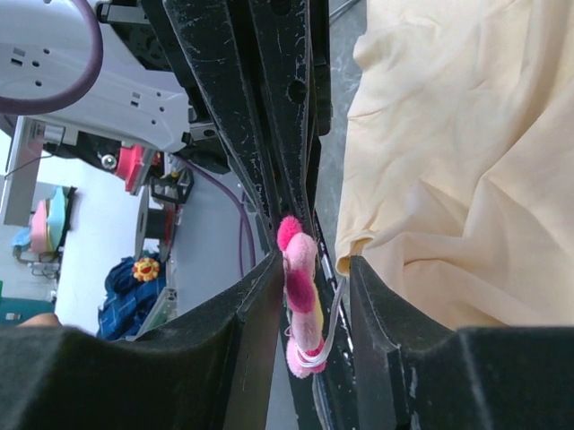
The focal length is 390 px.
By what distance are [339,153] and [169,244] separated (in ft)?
2.242

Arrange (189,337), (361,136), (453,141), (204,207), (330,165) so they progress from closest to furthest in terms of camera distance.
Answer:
1. (189,337)
2. (453,141)
3. (361,136)
4. (330,165)
5. (204,207)

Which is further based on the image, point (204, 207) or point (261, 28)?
point (204, 207)

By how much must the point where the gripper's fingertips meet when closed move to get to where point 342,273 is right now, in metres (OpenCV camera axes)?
(0.043, 0.039, 0.226)

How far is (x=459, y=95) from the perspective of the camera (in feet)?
1.033

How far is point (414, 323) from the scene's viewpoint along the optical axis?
0.077 metres

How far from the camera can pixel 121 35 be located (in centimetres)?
27.7

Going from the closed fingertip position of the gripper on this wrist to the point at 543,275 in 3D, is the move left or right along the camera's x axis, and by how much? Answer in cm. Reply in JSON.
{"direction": "right", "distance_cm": 15.3}

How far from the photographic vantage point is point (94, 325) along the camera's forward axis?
2.375 meters

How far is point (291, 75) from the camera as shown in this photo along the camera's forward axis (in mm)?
154

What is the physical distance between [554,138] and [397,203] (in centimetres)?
14.7

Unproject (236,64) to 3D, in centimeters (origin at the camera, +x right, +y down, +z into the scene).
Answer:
(-1.9, -5.7, 15.0)

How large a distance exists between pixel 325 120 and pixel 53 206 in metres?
3.253

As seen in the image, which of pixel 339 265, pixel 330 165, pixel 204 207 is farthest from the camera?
pixel 204 207

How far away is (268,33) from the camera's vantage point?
144 mm

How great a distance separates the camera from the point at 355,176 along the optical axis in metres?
0.416

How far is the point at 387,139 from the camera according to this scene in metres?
0.385

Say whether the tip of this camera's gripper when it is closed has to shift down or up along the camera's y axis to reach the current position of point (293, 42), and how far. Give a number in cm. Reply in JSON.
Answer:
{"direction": "up", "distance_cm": 8.3}

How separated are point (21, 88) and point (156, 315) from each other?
642 millimetres

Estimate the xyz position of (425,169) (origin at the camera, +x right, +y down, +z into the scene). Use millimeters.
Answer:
(123, -40, 334)

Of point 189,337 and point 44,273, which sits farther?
point 44,273

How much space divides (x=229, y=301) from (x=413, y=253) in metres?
0.164

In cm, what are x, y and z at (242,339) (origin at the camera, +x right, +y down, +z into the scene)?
(-0.9, 2.5, 8.0)

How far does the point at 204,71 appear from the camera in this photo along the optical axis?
0.495 feet

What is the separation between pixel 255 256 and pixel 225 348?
1.730 feet

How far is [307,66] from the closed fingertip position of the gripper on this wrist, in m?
0.077
